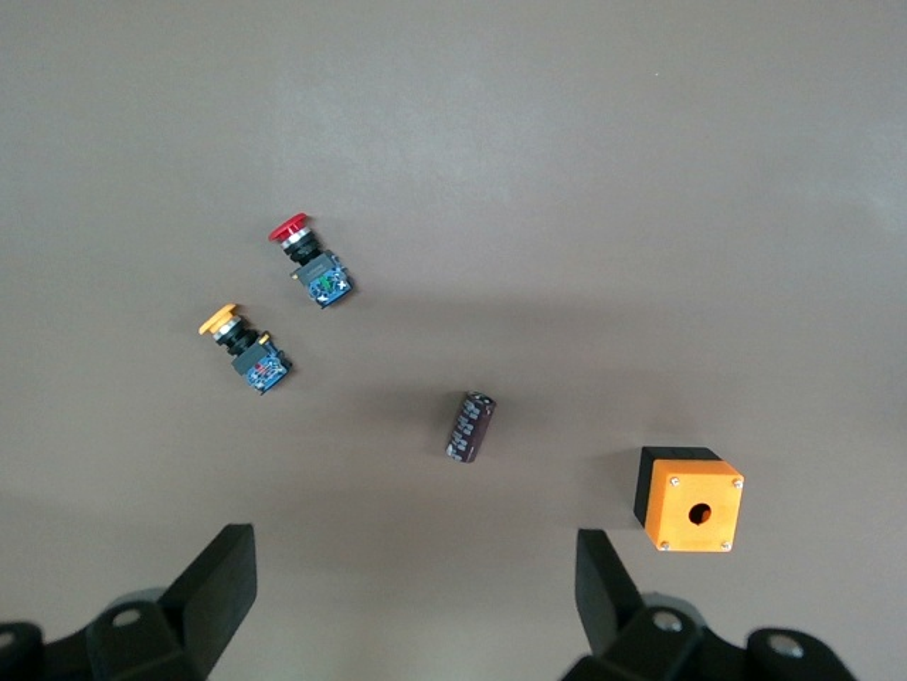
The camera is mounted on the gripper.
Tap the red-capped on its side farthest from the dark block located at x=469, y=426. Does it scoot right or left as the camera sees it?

right

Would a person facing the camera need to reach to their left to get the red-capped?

no

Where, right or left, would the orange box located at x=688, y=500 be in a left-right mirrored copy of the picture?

left

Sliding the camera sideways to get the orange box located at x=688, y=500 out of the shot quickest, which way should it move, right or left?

left

